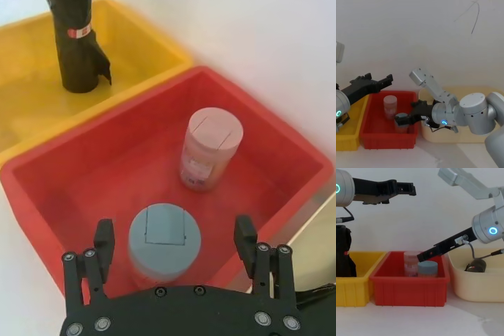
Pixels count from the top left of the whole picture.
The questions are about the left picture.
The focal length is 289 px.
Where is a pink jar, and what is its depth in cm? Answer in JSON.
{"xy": [209, 149], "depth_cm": 24.7}
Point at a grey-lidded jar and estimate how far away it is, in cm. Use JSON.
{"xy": [163, 238], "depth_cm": 19.4}
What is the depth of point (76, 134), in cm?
25.4
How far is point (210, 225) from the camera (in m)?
0.290
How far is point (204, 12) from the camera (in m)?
0.322
